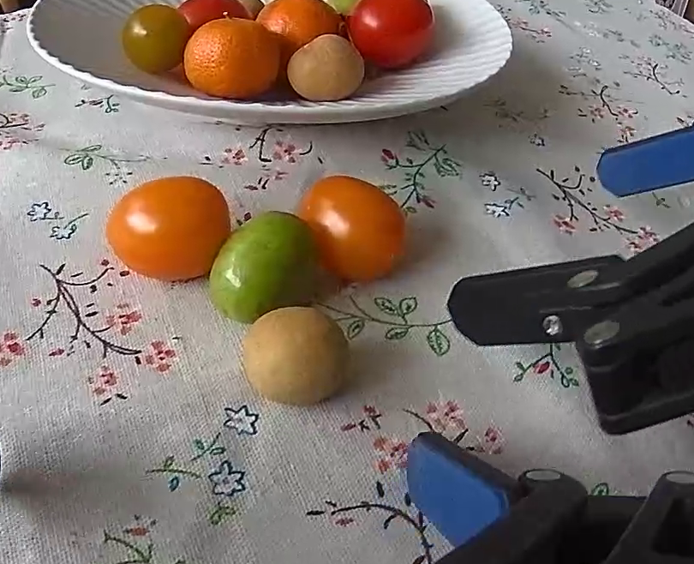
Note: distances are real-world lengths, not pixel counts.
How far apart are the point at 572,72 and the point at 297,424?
29.4cm

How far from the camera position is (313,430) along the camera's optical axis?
159 millimetres

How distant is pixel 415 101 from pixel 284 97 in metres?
0.07

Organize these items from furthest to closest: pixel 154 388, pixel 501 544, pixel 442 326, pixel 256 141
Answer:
pixel 256 141 → pixel 442 326 → pixel 154 388 → pixel 501 544

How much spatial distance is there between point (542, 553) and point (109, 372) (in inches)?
4.84

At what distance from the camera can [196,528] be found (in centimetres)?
13.5

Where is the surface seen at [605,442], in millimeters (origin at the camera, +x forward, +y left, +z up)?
(167, -75, -44)

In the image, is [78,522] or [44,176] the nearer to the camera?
[78,522]

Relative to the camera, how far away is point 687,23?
48.4 centimetres

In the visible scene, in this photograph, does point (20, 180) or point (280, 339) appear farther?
point (20, 180)

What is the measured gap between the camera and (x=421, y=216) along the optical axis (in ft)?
0.74

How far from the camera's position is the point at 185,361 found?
16.8 cm

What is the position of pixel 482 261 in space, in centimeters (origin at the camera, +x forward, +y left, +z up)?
(21.1, -4.6, 0.7)

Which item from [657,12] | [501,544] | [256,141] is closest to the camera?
[501,544]

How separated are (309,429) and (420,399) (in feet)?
0.10

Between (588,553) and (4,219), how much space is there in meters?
0.20

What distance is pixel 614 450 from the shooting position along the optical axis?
165mm

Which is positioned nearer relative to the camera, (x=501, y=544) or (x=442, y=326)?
(x=501, y=544)

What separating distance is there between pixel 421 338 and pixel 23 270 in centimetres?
12.5

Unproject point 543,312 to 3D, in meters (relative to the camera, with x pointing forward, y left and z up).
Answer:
(0.139, -0.045, -0.007)

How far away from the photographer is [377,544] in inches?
5.48

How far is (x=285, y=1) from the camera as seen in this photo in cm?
24.5

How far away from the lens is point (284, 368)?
151 millimetres
